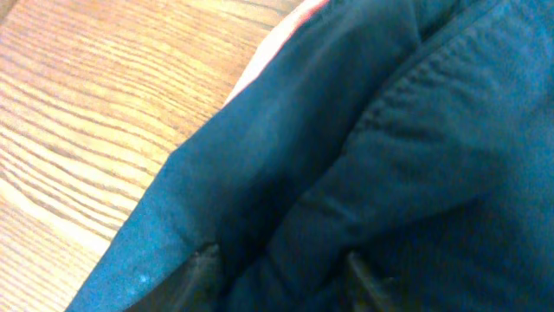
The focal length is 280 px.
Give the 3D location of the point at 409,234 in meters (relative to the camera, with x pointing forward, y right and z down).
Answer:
(0.101, 0.047, 0.028)

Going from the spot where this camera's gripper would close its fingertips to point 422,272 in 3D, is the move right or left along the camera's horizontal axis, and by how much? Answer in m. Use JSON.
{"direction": "right", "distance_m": 0.051}

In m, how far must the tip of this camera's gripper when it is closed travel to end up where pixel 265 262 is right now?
0.005

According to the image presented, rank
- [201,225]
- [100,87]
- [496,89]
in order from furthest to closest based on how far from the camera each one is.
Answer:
[100,87] → [496,89] → [201,225]

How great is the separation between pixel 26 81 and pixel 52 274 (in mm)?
144

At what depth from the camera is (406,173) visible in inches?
4.04

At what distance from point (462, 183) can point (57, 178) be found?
0.781ft

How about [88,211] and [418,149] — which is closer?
[418,149]

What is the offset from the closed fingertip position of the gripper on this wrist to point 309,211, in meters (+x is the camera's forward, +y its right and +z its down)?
(0.003, 0.011, -0.015)

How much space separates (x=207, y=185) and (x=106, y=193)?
12.6cm

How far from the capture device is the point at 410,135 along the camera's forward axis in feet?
0.352

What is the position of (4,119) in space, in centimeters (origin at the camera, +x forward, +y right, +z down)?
(20.4, -20.1, -2.7)

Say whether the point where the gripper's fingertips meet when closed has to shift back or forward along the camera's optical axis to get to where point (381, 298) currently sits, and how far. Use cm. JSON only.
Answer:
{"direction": "back", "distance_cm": 3.5}

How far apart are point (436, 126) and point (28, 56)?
11.19 inches

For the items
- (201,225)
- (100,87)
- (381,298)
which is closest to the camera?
(381,298)

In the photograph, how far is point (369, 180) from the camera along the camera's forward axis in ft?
0.330

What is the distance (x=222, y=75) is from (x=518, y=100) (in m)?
0.169

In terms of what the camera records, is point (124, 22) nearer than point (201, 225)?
No

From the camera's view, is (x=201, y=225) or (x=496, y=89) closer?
(x=201, y=225)

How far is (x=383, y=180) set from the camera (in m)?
0.101

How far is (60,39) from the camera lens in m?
0.217

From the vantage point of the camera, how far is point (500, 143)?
0.371 feet

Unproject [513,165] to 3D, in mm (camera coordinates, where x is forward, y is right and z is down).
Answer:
(111, 93, 3)

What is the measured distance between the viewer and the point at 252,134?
10.5 cm

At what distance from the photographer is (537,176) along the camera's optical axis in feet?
0.360

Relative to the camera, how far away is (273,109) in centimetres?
10.8

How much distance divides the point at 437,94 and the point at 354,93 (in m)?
0.034
